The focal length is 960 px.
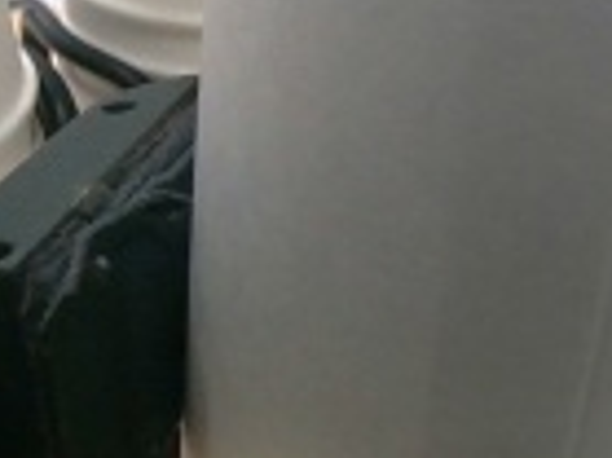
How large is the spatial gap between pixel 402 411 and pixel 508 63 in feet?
0.079

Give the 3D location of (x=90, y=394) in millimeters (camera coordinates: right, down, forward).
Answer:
(-16, 12, 80)

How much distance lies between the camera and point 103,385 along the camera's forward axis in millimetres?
81

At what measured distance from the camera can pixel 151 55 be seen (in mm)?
241

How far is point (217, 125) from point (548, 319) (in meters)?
0.028

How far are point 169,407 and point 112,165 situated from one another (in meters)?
0.022

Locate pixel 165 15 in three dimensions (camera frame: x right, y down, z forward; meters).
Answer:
(-0.032, -0.050, 0.235)

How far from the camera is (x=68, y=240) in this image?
3.09 inches

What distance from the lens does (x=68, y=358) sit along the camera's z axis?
0.077 metres

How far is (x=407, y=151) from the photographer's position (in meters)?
0.055

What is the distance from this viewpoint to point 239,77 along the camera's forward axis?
0.065 meters

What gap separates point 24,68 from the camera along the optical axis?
217 millimetres

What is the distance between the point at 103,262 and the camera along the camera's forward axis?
0.261 feet

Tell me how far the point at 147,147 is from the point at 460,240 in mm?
43

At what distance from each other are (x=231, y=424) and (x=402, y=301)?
23mm

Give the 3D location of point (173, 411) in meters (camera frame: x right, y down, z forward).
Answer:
(-0.011, 0.016, 0.091)

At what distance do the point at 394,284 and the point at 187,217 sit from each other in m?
0.033

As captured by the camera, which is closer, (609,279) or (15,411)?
(609,279)

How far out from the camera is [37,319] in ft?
0.245
